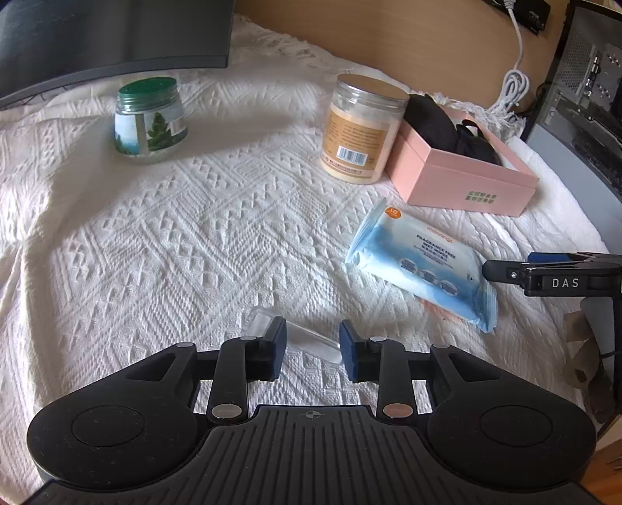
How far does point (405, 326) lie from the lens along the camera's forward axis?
0.190m

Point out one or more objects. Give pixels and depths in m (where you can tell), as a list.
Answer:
- dark monitor (109, 35)
- wipes pack (420, 264): 0.210 m
- white woven cloth (163, 241): 0.203 m

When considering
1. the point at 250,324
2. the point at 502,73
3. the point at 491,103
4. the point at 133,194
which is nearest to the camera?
the point at 250,324

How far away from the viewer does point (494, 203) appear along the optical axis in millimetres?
307

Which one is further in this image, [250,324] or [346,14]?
[346,14]

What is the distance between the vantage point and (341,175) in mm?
295

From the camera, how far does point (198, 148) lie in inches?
11.74

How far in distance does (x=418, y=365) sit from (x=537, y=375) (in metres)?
0.182

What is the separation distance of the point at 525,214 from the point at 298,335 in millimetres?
375

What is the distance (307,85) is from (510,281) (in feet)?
1.151

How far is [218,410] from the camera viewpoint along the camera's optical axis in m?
0.060

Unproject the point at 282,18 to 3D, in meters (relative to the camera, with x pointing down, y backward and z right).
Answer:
(-0.371, -0.334, -0.045)

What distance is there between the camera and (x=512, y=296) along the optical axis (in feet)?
0.740

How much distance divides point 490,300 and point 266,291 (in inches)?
6.83

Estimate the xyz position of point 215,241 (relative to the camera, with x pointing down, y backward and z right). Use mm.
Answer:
(-13, -213, -73)

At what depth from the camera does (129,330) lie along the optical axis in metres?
0.151

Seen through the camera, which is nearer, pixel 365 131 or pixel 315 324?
pixel 315 324

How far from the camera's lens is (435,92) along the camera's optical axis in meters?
0.440
